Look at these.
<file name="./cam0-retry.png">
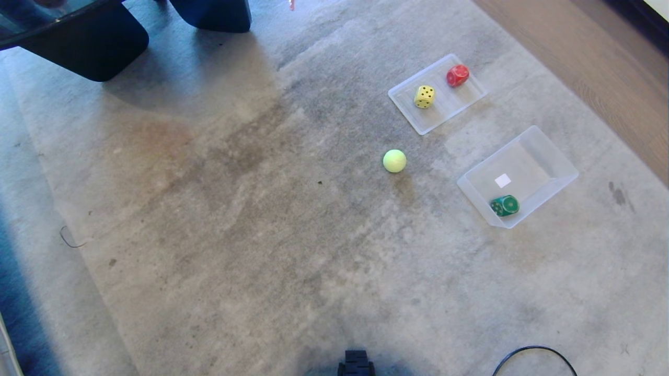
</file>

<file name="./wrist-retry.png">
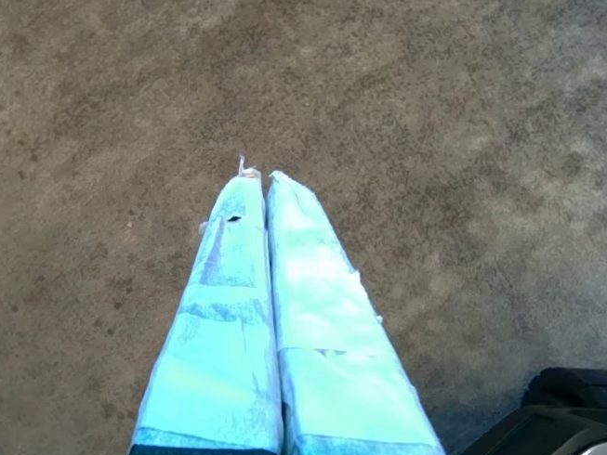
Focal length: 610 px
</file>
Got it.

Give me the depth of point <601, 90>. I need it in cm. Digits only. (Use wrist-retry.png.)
65.0

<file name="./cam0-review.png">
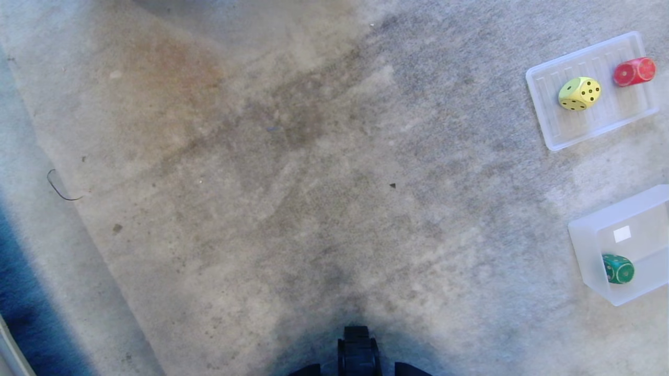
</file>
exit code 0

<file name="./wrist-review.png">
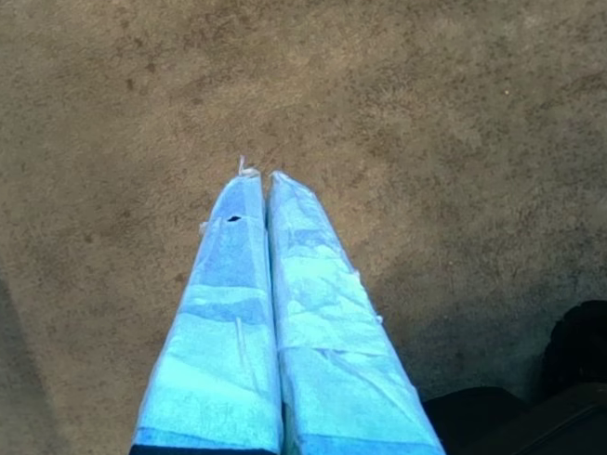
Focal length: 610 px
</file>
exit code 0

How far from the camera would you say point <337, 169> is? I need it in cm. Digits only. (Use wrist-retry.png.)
60.4

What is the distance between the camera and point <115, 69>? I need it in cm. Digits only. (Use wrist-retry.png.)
57.0

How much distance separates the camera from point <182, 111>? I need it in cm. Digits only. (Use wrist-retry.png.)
58.0

